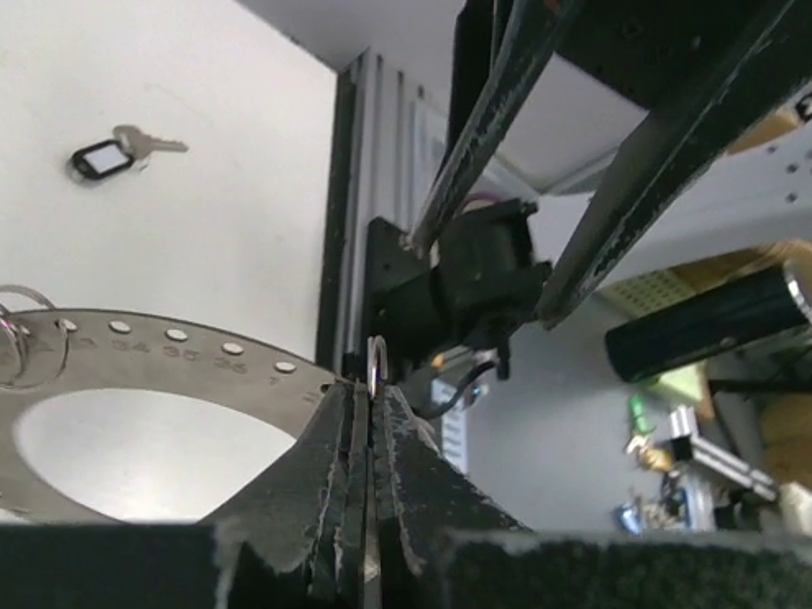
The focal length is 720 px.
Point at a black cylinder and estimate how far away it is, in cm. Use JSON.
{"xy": [753, 306], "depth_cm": 72.4}
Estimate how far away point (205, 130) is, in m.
0.515
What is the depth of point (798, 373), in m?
3.499
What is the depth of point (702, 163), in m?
0.143
